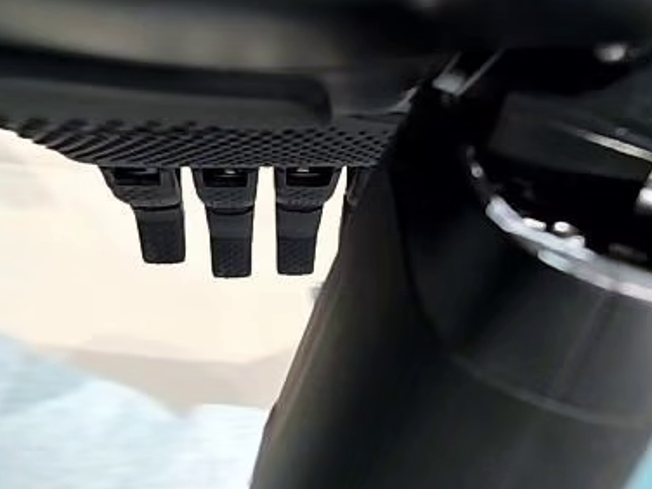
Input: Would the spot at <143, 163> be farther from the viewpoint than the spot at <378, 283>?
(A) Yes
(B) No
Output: (A) Yes
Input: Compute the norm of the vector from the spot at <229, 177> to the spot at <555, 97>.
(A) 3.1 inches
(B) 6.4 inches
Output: (A) 3.1 inches
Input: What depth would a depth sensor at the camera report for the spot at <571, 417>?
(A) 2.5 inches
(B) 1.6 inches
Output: (A) 2.5 inches
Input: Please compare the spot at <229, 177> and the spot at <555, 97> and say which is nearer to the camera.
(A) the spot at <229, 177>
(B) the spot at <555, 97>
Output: (B) the spot at <555, 97>
